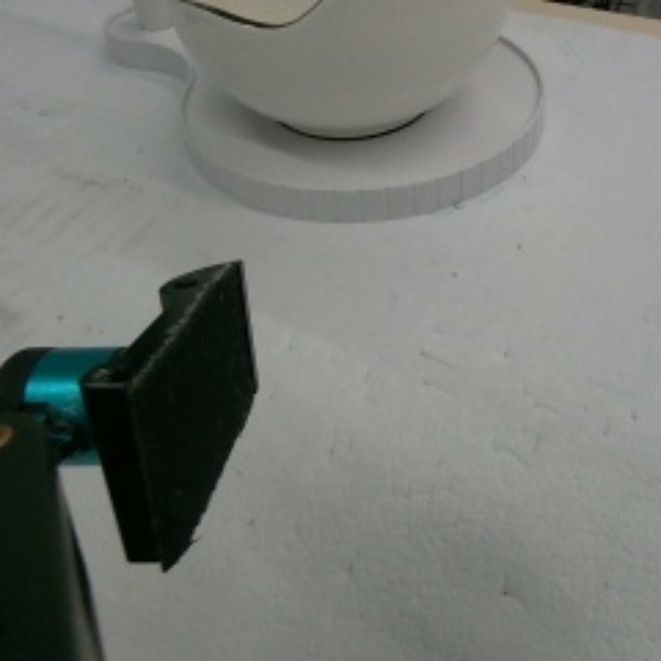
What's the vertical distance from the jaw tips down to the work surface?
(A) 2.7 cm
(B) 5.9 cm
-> (B) 5.9 cm
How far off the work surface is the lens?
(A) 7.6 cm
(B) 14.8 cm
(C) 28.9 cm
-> (B) 14.8 cm
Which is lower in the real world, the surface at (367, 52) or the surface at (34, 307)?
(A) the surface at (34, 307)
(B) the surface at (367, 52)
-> (A) the surface at (34, 307)
